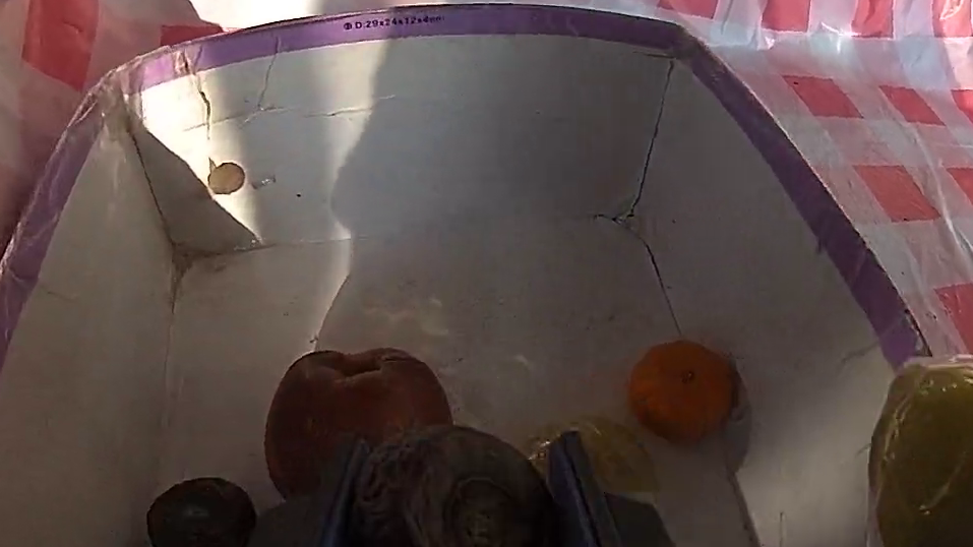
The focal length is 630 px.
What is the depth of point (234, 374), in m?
0.26
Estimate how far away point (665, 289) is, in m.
0.29
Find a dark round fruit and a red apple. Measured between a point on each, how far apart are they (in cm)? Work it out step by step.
Dark round fruit: pixel (450, 527), depth ≈ 9.2 cm
Red apple: pixel (371, 393), depth ≈ 19.6 cm
Offset across the image ≈ 2.7 cm
Depth offset = 19.6 − 9.2 = 10.4 cm
Straight-line distance = √(offset across the image² + depth offset²) = √(2.7² + 10.4²) = 10.7 cm
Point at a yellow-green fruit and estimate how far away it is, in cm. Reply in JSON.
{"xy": [970, 444], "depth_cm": 8.9}
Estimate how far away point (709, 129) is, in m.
0.23
